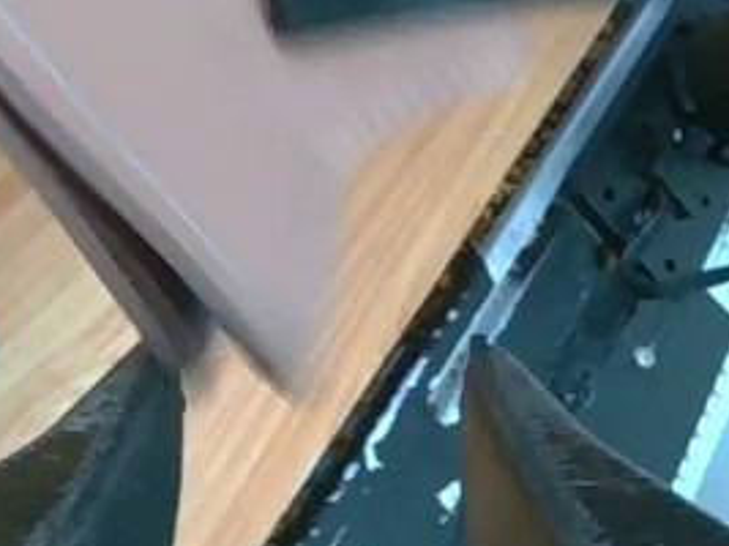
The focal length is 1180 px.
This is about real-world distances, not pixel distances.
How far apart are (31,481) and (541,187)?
377mm

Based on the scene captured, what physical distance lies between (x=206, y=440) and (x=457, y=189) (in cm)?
13.8

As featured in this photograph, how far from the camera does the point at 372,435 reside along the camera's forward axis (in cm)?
39.0

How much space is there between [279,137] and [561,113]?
361 mm

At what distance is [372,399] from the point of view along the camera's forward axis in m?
0.394

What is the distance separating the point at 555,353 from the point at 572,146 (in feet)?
0.283

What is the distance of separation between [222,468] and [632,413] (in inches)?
6.83

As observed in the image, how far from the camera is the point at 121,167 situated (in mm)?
108

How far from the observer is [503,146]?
451 millimetres

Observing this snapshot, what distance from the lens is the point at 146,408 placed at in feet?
0.379

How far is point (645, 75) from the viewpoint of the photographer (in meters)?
0.494

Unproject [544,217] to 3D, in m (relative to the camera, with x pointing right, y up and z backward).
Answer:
(0.069, 0.022, -0.455)

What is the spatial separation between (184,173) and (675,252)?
0.389 meters

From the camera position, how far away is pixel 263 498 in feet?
1.188

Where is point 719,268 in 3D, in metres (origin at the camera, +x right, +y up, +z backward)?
(0.147, 0.002, -0.493)

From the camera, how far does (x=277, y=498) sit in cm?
36.5

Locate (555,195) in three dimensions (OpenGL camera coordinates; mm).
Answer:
(74, 31, -461)

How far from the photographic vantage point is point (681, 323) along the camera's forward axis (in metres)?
0.479
